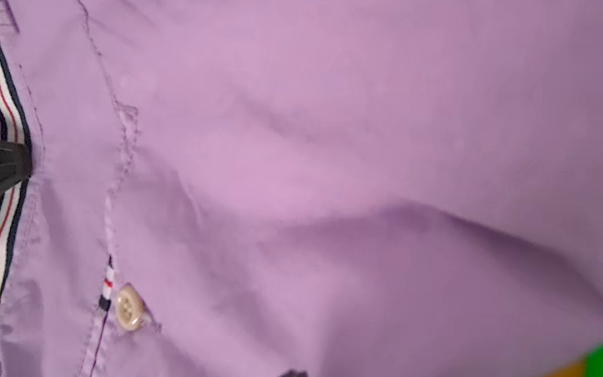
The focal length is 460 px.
Depth reading at the spot at [87, 324]? 20.9 cm
distance camera the spot at [202, 164] 14.6 cm
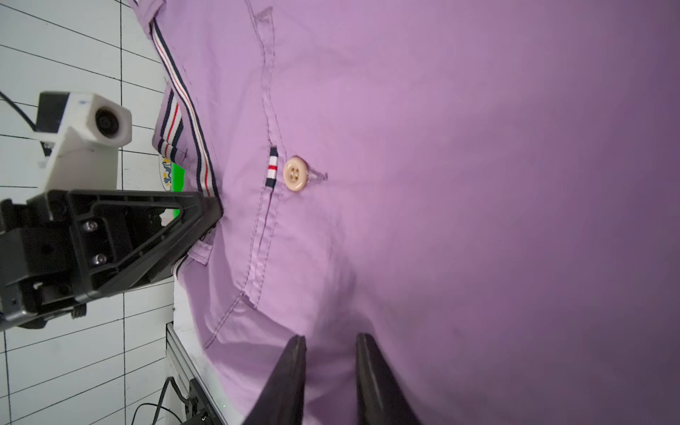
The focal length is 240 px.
Depth reading at the spot at [389, 251]? 9.5 cm
distance camera the spot at [54, 377] 49.5 cm
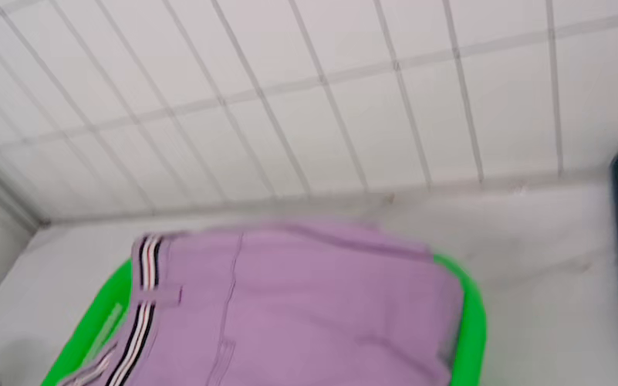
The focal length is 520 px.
Depth reading at the spot at [367, 347]? 33.9 cm
distance camera the spot at [65, 72] 62.3 cm
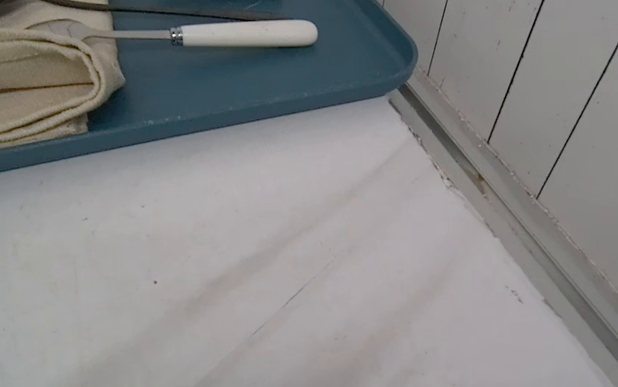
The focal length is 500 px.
Depth reading at the spot at [134, 40]? 35.4 cm
distance camera the spot at [80, 314] 21.8 cm
